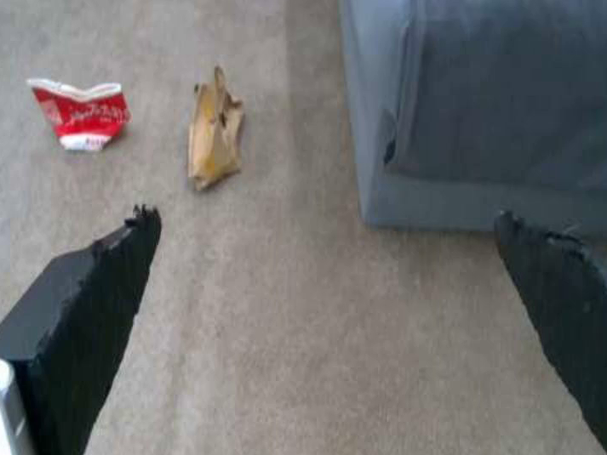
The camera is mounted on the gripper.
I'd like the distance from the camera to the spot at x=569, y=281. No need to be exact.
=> Depth: 9 cm.
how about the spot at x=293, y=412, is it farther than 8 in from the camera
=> Yes
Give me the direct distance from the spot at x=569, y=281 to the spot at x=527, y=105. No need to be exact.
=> The distance is about 39 cm.
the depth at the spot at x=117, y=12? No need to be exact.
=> Its depth is about 98 cm.
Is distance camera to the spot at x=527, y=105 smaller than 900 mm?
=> Yes
